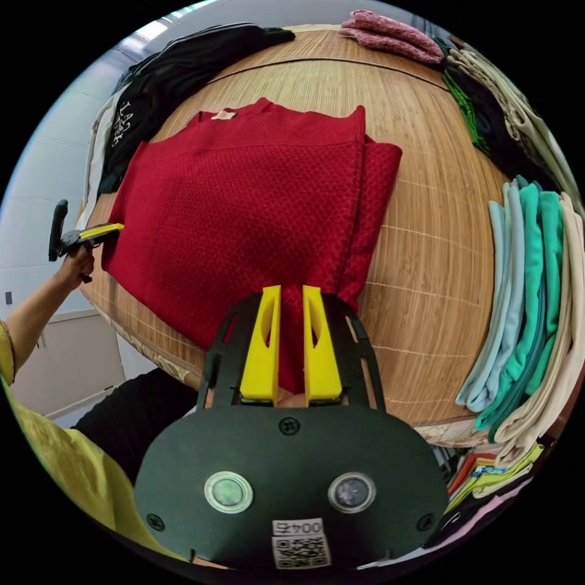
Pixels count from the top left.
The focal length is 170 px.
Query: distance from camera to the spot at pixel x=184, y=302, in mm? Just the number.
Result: 203
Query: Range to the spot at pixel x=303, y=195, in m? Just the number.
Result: 0.161
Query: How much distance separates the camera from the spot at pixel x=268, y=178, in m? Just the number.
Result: 0.169
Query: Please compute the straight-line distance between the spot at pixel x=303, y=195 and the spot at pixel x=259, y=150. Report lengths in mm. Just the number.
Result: 98
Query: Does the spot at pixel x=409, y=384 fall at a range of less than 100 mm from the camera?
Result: no
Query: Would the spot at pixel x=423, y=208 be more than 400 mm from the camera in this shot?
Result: no
